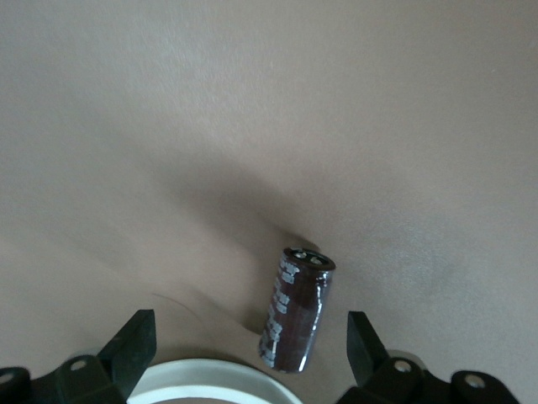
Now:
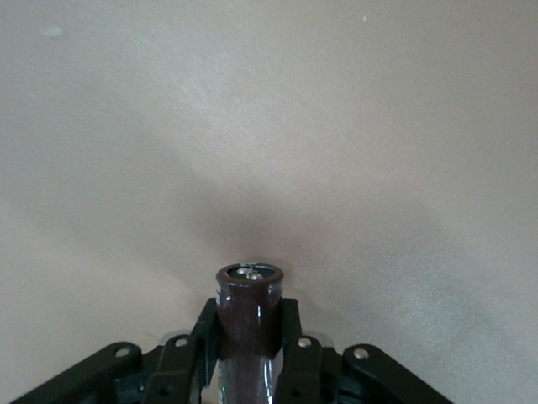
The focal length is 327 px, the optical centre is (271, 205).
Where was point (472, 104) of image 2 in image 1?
[457, 33]
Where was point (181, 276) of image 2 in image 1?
[182, 234]
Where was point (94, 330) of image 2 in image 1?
[101, 297]
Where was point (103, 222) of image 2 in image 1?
[96, 188]
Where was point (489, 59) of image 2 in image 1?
out of view
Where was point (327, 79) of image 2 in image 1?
[312, 17]
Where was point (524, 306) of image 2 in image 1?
[511, 227]
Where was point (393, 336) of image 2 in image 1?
[394, 269]
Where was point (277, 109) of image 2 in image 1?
[264, 53]
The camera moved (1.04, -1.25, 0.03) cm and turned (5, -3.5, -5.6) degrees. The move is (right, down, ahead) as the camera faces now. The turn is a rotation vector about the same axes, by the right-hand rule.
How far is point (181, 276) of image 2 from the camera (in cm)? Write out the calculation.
Same point in image 1: (182, 234)
Lens distortion: small
Corrected for the turn = (182, 234) rotated by (-5, 3.5, 5.6) degrees = (199, 255)
Parallax in y = 255 - 276 = -21 px
Pixels from centre = 255 - 205 = 50 px
Depth = (focal length · move down - pixels from centre · move ahead) / parallax = (327 · (-1.25) - 50 · 0.03) / (-21) = (-408.75 - 1.5) / (-21) = -410.25 / (-21) = 19.5 cm
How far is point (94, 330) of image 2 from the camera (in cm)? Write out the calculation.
Same point in image 1: (101, 297)
Lens distortion: small
Corrected for the turn = (101, 297) rotated by (-5, 3.5, 5.6) degrees = (112, 309)
Parallax in y = 309 - 330 = -21 px
Pixels from centre = 309 - 205 = 104 px
Depth = (focal length · move down - pixels from centre · move ahead) / parallax = (327 · (-1.25) - 104 · 0.03) / (-21) = (-408.75 - 3.12) / (-21) = -411.87 / (-21) = 19.6 cm
